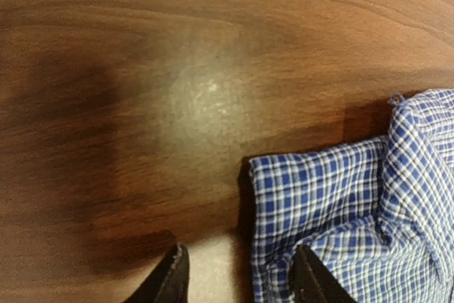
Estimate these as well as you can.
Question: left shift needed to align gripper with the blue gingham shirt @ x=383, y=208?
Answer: No

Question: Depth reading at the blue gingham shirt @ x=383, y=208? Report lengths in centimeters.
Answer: In this image, the depth of the blue gingham shirt @ x=383, y=208 is roughly 10.6 centimeters.

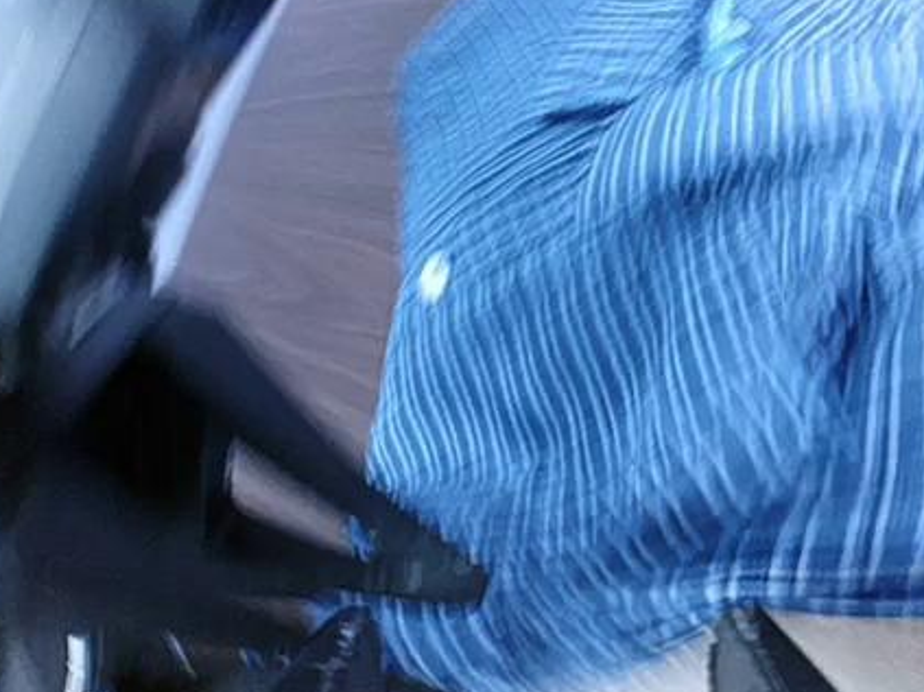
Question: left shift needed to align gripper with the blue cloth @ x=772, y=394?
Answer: No

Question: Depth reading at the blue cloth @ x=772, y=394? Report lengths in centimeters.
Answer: In this image, the depth of the blue cloth @ x=772, y=394 is roughly 21.4 centimeters.

